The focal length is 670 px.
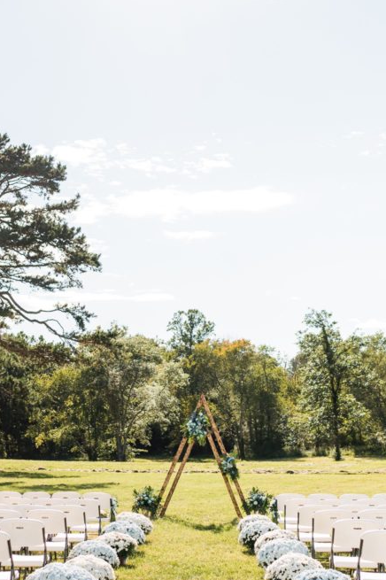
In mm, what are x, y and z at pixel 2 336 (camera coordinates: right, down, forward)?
(-7456, 1835, 25930)

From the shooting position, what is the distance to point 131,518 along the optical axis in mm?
10334

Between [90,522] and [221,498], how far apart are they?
724cm

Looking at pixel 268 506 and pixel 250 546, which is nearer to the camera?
pixel 250 546

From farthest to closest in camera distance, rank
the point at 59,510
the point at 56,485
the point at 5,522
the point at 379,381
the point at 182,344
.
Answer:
the point at 182,344 > the point at 379,381 > the point at 56,485 > the point at 59,510 > the point at 5,522

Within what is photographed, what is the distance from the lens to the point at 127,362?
40.5 metres

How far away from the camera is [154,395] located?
4109cm

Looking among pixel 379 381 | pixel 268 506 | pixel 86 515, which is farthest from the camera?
pixel 379 381

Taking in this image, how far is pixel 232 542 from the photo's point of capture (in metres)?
10.4

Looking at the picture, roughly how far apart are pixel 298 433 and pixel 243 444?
162 inches

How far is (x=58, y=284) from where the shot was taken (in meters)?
25.1

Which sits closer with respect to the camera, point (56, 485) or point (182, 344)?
point (56, 485)

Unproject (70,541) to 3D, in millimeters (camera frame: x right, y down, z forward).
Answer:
(-1657, 3404, 8894)

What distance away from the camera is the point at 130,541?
856cm

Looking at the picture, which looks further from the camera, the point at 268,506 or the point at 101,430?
the point at 101,430

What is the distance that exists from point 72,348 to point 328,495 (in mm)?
15737

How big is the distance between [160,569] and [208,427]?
20.3ft

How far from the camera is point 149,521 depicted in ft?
35.9

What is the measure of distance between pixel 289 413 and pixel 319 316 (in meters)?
8.81

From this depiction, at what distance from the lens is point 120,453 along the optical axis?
3954cm

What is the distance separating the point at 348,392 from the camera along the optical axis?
4153cm

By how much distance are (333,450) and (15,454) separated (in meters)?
21.8

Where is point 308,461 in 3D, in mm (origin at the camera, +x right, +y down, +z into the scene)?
(6334, 9448, 37001)
